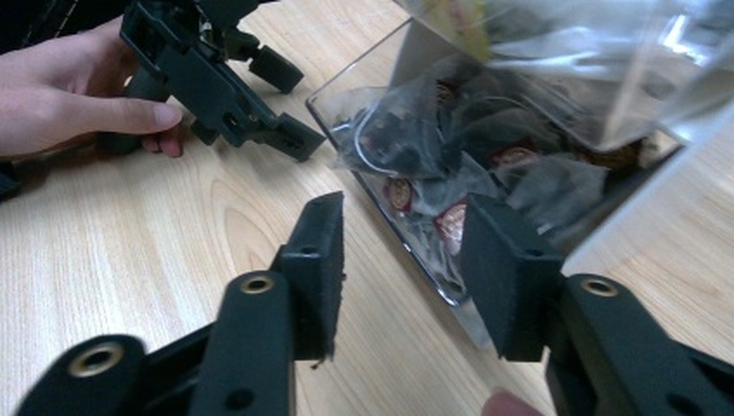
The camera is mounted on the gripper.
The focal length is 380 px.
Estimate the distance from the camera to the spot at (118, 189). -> About 24.9 cm.
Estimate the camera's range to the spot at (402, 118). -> 18.9 cm, roughly.
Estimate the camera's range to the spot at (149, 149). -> It's about 26.8 cm away.
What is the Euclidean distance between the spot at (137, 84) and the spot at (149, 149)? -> About 4.7 cm.
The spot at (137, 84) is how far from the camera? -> Somewhere near 24.1 cm.
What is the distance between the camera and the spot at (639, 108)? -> The depth is 9.4 cm.
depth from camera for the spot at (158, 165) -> Depth: 26.5 cm.
